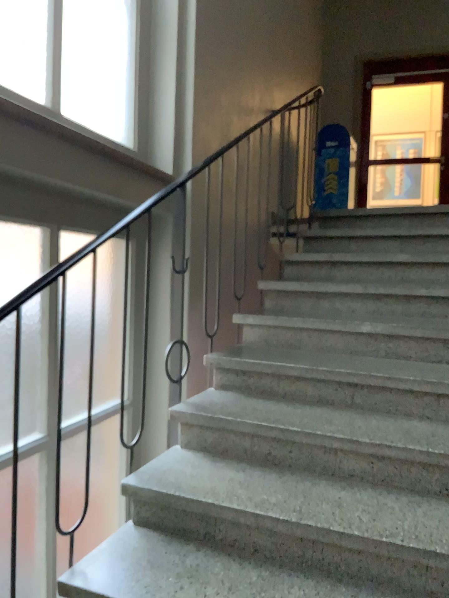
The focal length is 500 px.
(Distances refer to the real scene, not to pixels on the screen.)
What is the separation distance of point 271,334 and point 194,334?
557mm

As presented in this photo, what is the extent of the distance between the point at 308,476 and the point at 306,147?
2927mm

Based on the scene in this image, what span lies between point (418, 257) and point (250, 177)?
1065 millimetres

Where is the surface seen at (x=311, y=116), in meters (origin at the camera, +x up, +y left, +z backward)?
(1.42, -0.70, -4.06)

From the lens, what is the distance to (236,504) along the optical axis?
1536 millimetres

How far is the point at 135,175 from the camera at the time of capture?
2.20 m

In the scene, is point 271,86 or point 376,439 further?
point 271,86

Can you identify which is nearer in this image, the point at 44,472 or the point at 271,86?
the point at 44,472

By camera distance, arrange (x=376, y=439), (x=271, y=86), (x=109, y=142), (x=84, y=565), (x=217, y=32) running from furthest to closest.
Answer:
(x=271, y=86) → (x=217, y=32) → (x=109, y=142) → (x=376, y=439) → (x=84, y=565)

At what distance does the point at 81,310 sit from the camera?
191cm

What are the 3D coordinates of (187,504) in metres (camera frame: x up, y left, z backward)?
(-0.67, 0.11, -1.58)

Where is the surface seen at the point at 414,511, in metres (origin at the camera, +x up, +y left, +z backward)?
(-0.65, -0.56, -1.49)

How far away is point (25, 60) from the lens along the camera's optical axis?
6.01 ft

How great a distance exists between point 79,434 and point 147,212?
99 centimetres

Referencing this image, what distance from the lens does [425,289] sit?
2.49 metres

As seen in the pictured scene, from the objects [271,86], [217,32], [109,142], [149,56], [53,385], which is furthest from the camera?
[271,86]

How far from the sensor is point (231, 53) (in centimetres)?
323

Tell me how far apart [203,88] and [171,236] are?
885 millimetres

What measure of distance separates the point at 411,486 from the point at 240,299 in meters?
1.44

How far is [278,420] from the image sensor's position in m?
1.85

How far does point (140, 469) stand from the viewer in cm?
177

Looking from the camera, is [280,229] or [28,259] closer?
[28,259]

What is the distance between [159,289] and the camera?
2.52m
